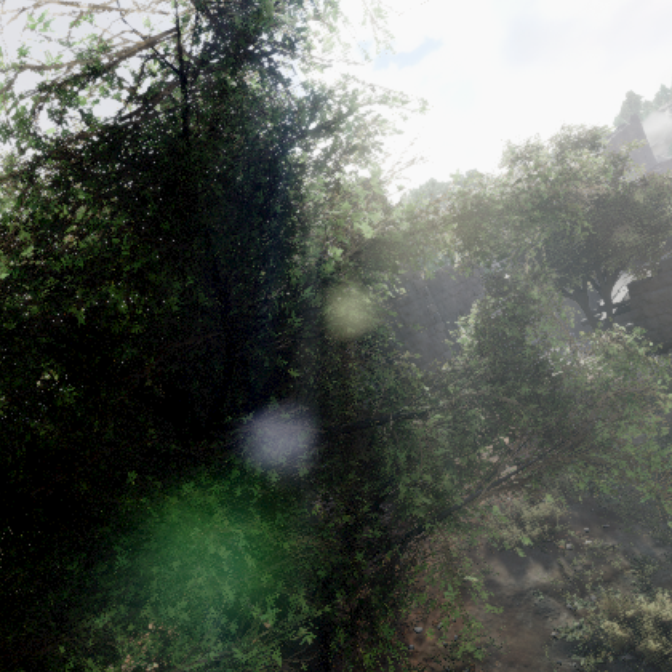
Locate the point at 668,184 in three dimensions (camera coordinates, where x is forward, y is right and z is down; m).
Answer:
(13.93, 8.63, -3.87)

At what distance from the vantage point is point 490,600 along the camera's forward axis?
7277 mm

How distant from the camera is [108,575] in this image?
258 centimetres

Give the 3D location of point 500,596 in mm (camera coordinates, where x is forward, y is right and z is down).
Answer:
(7316, 2378, 3815)

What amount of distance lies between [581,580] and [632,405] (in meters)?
5.27

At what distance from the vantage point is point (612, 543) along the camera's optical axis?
7.77 metres

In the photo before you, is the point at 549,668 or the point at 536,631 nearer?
the point at 549,668

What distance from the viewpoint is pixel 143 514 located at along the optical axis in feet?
9.24

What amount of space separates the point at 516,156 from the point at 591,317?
572 cm

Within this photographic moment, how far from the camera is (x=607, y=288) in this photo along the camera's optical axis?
662 inches

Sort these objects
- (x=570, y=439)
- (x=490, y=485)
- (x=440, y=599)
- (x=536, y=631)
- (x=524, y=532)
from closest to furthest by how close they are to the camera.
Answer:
(x=570, y=439) → (x=490, y=485) → (x=536, y=631) → (x=440, y=599) → (x=524, y=532)

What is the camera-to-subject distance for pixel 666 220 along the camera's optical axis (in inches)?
650

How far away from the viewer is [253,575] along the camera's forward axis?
3406mm

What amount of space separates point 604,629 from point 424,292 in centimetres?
1660

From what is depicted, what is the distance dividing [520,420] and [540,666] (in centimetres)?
445

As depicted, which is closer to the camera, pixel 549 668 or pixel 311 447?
pixel 311 447

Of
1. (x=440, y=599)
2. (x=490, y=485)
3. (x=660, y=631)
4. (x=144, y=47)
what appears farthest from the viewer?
(x=440, y=599)

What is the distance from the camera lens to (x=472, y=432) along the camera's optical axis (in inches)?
149

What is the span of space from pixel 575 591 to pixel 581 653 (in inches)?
41.1

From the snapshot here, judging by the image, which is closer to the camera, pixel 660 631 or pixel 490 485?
pixel 490 485

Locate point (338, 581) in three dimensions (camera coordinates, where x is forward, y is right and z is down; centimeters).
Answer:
(326, 1, 162)

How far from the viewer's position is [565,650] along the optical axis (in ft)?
20.6

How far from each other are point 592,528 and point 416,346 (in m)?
13.1
